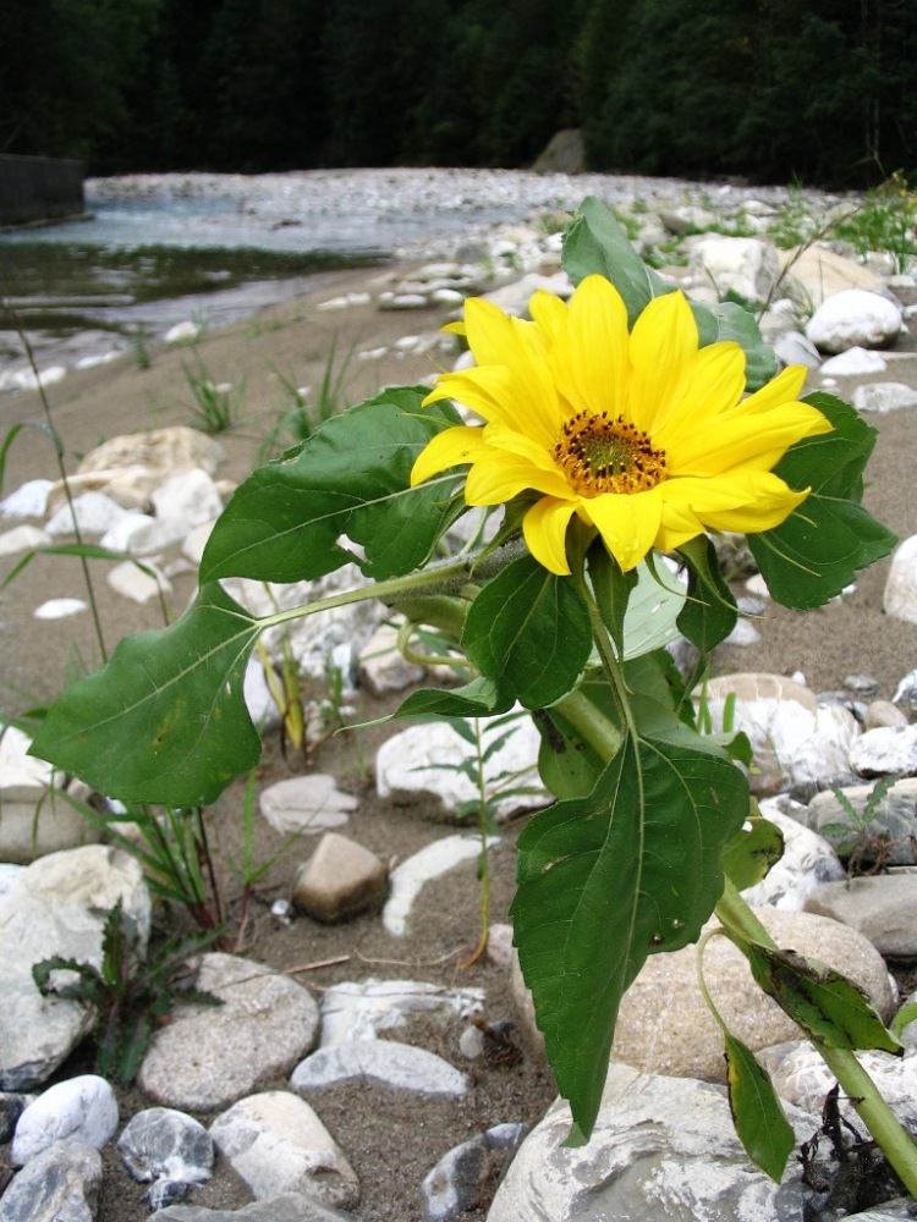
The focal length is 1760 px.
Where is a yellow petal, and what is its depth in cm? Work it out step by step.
Location: (745, 440)
Opposite edges: (668, 463), (824, 417)
Apparent span = sqrt((824 - 668)^2 + (463 - 417)^2) = 163 px
Actual span: about 6.2 cm
Depth = focal length * actual span / apparent span = 1760 * 6.2 / 163 = 66.9 cm
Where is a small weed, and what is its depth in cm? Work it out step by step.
Location: (127, 990)
Opposite edges: (98, 1012), (218, 931)
Apparent span = sqrt((218 - 98)^2 + (1012 - 931)^2) = 145 px
Actual span: about 8.8 cm
Depth = focal length * actual span / apparent span = 1760 * 8.8 / 145 = 106.8 cm
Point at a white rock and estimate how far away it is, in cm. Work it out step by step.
Location: (230, 1036)
Opposite edges: (148, 1094), (301, 985)
Apparent span = sqrt((301 - 148)^2 + (1094 - 985)^2) = 188 px
Actual span: about 11.4 cm
Depth = focal length * actual span / apparent span = 1760 * 11.4 / 188 = 106.7 cm
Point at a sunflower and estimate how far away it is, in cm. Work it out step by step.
Location: (616, 425)
Opposite edges: (433, 392), (829, 429)
Apparent span = sqrt((829 - 433)^2 + (429 - 392)^2) = 398 px
Actual span: about 15.3 cm
Depth = focal length * actual span / apparent span = 1760 * 15.3 / 398 = 67.7 cm
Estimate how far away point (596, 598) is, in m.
0.66
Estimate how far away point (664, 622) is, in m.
0.77
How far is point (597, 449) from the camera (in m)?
0.68
